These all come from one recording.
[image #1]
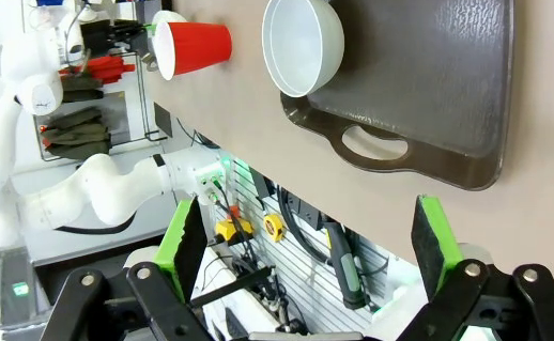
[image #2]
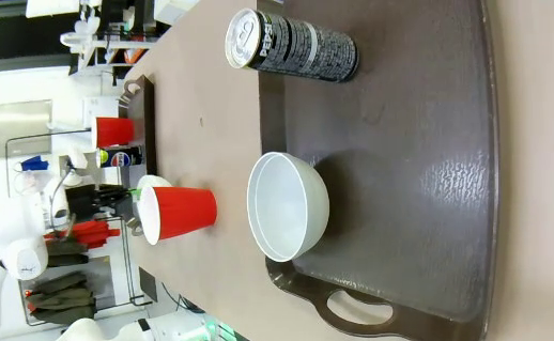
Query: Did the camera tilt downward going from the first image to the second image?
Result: No.
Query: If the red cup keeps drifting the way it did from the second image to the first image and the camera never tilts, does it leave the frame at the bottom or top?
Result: Top.
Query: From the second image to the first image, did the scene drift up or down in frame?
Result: Up.
